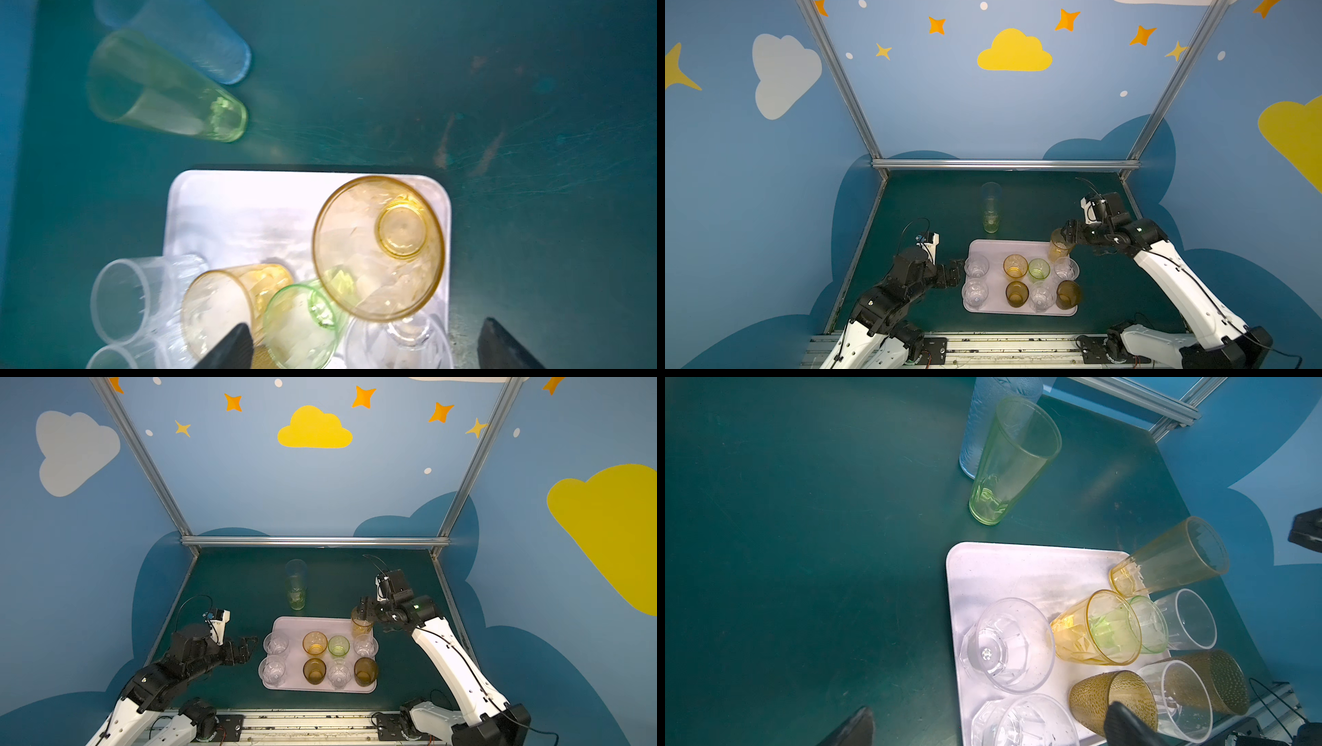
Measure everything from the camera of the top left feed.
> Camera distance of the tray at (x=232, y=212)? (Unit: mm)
362
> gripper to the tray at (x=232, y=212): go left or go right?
left
